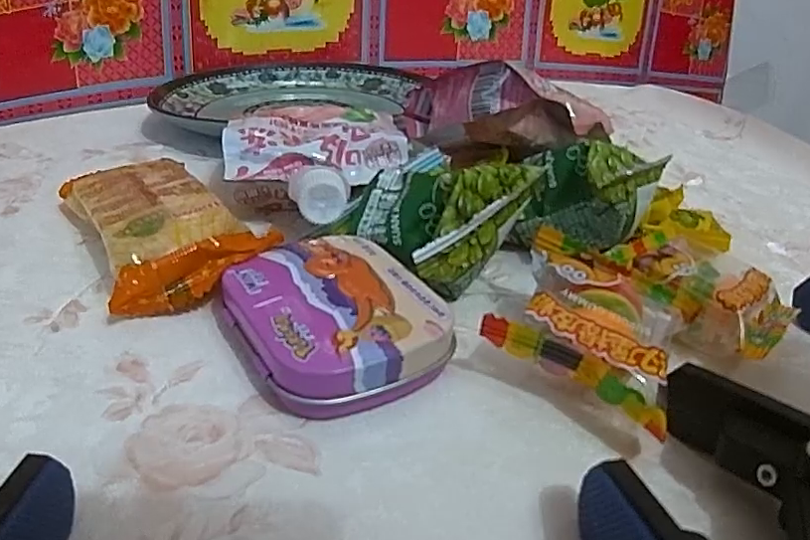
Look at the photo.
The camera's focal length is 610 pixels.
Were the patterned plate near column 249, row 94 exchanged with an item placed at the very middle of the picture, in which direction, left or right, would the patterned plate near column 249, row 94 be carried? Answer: right
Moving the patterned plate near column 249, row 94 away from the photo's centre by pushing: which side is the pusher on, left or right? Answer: right
